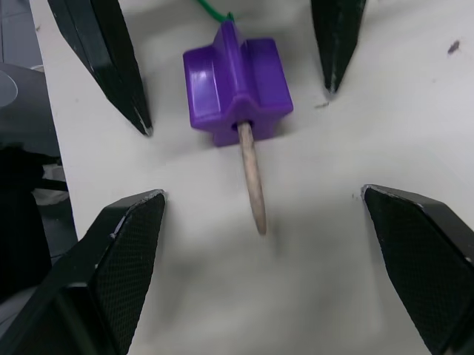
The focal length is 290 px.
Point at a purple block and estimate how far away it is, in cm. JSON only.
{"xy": [235, 83], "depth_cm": 8.8}
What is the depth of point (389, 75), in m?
0.116
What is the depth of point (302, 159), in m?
0.108
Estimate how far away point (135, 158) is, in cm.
11.2
